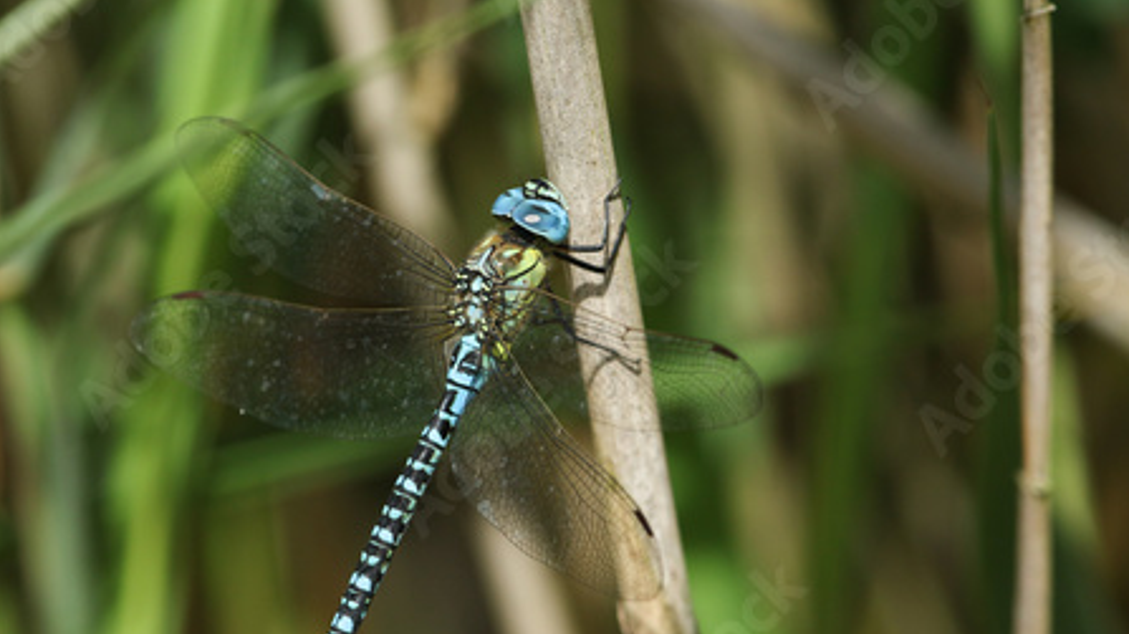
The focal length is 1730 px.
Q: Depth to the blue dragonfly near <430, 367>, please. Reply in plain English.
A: The camera sees the blue dragonfly near <430, 367> at a depth of 18.1 centimetres.
